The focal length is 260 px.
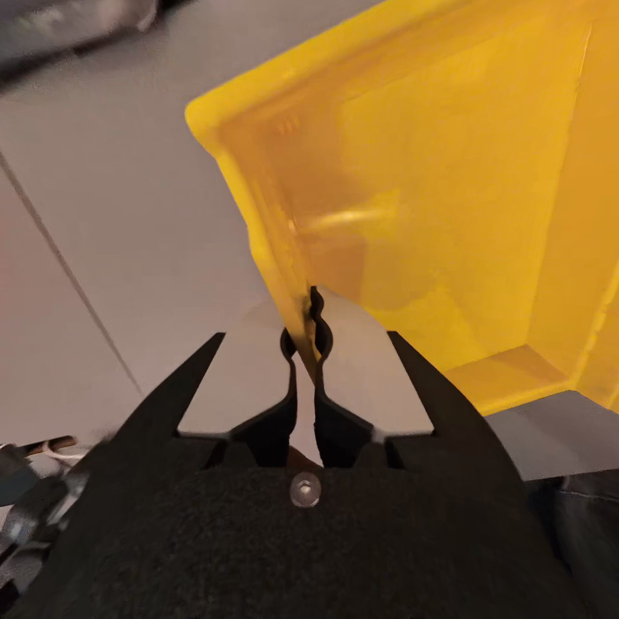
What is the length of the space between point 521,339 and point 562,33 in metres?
0.22

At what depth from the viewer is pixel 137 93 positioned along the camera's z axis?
0.23 m

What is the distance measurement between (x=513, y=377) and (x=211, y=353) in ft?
0.88

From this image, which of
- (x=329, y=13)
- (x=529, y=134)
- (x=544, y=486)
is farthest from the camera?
(x=544, y=486)

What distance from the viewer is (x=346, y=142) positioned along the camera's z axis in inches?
6.07

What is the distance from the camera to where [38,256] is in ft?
0.94

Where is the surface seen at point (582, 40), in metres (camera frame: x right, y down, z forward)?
(0.145, -0.143, 0.138)

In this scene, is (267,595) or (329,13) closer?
(267,595)

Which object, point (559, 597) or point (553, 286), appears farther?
point (553, 286)

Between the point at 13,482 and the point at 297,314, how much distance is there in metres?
0.69

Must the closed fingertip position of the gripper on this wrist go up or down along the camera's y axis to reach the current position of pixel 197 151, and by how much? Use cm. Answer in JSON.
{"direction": "up", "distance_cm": 13.7}

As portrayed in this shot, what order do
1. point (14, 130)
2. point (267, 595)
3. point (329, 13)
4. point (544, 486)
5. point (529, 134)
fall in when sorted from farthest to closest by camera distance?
point (544, 486), point (14, 130), point (329, 13), point (529, 134), point (267, 595)

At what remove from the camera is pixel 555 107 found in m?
0.15

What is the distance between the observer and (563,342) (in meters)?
0.21

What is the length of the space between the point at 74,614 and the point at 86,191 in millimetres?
335

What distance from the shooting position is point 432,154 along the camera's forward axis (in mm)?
164

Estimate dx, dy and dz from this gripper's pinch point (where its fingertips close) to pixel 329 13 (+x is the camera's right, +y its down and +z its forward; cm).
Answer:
(1.7, -22.2, 6.0)

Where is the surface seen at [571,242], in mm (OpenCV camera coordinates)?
(185, -47, 183)

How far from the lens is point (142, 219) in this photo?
0.26 meters

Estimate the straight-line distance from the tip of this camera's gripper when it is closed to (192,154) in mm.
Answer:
199

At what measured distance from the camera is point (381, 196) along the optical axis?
173mm

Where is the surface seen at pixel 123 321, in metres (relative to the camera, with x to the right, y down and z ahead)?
(-0.217, 0.015, 0.304)

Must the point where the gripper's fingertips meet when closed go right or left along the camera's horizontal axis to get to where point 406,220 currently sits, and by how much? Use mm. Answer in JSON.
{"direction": "right", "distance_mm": 69}

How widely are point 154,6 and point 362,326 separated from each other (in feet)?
0.90

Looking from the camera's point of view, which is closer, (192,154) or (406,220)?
(406,220)

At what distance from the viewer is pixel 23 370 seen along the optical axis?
363mm

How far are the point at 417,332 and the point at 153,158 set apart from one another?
0.956 feet
